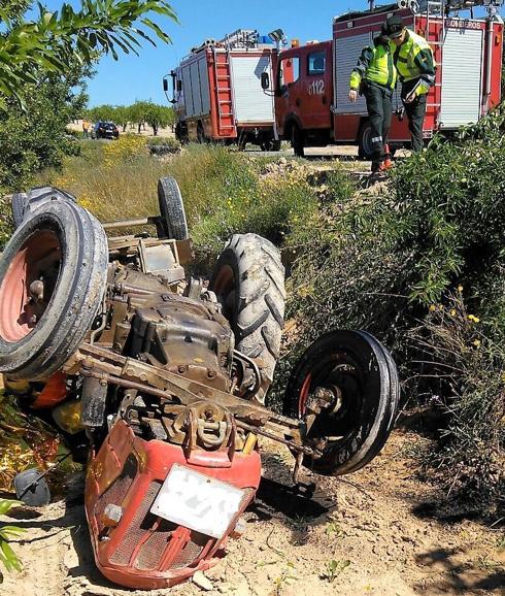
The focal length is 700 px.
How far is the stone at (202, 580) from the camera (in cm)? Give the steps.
Edge pixels: (194, 573), (211, 590)
Real size ≈ 10.5 cm
Apparent size = √((211 - 194)² + (590 - 573)²) = 24 px
Distance from the camera = focal length · real size / apparent size = 700 · 10.5 / 24 = 306.2 cm
